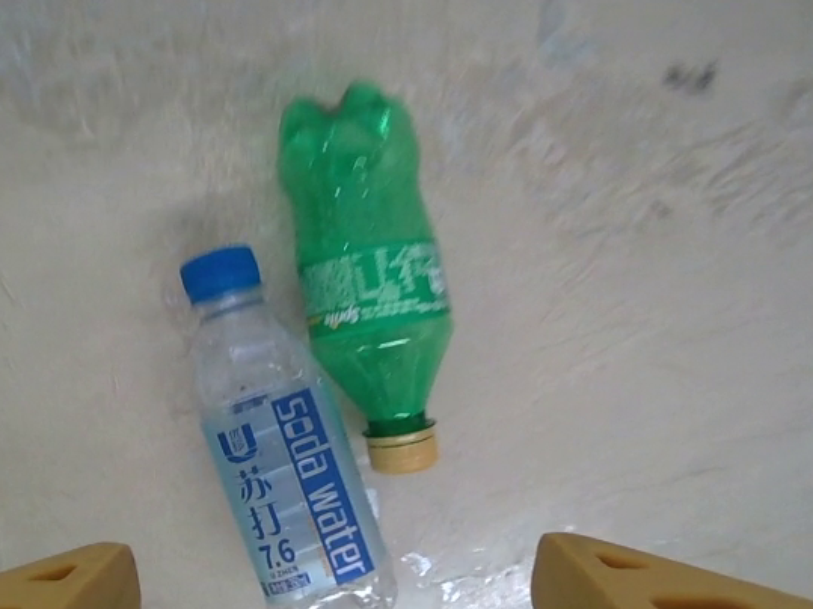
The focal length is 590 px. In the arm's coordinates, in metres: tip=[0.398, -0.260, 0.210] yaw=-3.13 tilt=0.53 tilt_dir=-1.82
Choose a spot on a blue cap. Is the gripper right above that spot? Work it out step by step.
Blue cap: at (222, 273)
Spot straight below the gripper: (279, 458)
Offset right in the image ≈ -0.022 m
Offset up in the image ≈ 0.072 m
Image right, in the arm's axes = (cos(yaw), sin(yaw)) = (cos(-3.13), sin(-3.13)) = (-1.000, -0.012)
Image up, in the arm's axes = (-sin(yaw), cos(yaw)) = (0.012, -1.000)
Move = offset right * image right + offset up * image up = -0.022 * (-1.000, -0.012) + 0.072 * (0.012, -1.000) = (0.023, -0.072) m
Target = tip + move = (0.398, -0.260) + (0.023, -0.072) = (0.421, -0.332) m
Distance to move = sqrt(0.023^2 + (-0.072)^2) = 0.076 m
Lined up (within 0.02 m)? 0.076 >= 0.02, so no
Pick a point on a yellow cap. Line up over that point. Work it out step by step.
Yellow cap: at (403, 449)
Spot straight below the gripper: (279, 458)
Offset right in the image ≈ 0.052 m
Offset up in the image ≈ 0.000 m
Image right, in the arm's axes = (cos(yaw), sin(yaw)) = (cos(-3.13), sin(-3.13)) = (-1.000, -0.012)
Image up, in the arm's axes = (-sin(yaw), cos(yaw)) = (0.012, -1.000)
Move = offset right * image right + offset up * image up = 0.052 * (-1.000, -0.012) + 0.000 * (0.012, -1.000) = (-0.052, -0.001) m
Target = tip + move = (0.398, -0.260) + (-0.052, -0.001) = (0.346, -0.261) m
Distance to move = sqrt((-0.052)^2 + (-0.001)^2) = 0.052 m
Lined up already (within 0.02 m)? 0.052 >= 0.02, so no
